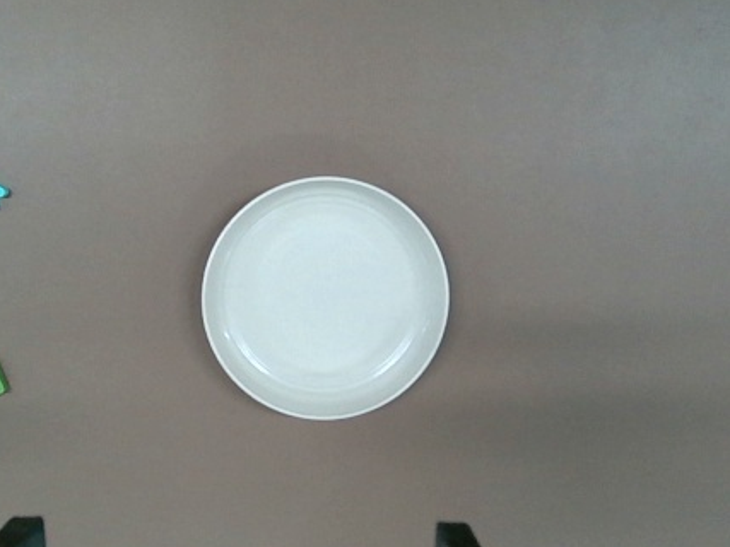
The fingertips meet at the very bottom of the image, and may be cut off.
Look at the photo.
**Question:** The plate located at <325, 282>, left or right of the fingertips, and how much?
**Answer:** Right: 0.044 meters

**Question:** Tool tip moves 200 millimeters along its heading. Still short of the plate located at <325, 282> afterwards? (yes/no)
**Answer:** Yes

